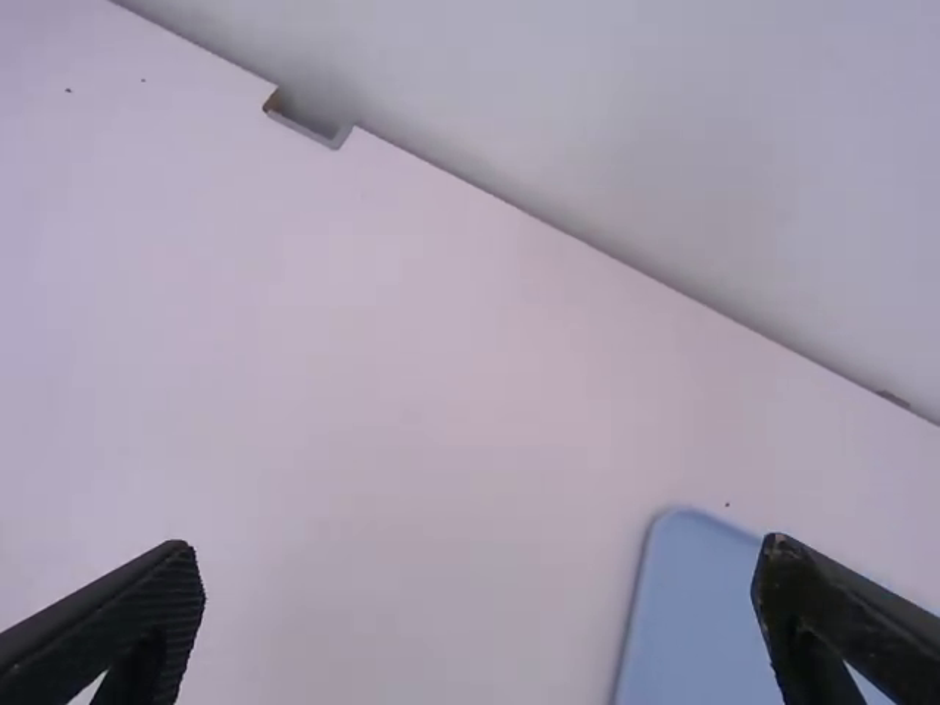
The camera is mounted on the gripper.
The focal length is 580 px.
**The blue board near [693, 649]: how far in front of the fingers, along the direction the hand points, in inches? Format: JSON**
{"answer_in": 7.3}

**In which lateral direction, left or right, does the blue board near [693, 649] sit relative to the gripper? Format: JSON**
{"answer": "right"}

